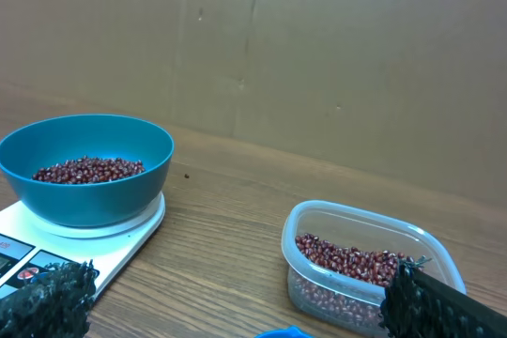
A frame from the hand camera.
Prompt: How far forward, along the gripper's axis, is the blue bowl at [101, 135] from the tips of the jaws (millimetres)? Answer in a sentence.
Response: The along-axis distance from the fingertips to the blue bowl at [101, 135] works out to 300mm.

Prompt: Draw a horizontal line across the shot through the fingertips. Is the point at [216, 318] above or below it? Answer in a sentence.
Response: In the shot, the point at [216, 318] is below the fingertips.

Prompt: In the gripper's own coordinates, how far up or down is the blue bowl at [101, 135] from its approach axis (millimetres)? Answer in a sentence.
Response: The up/down offset of the blue bowl at [101, 135] from the tool axis, in the tool frame, is 54mm down.

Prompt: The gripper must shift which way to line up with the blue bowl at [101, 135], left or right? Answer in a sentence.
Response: From the hand's current position, the blue bowl at [101, 135] is to the left.

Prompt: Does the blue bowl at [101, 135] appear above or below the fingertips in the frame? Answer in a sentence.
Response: The blue bowl at [101, 135] appears above the fingertips in the frame.

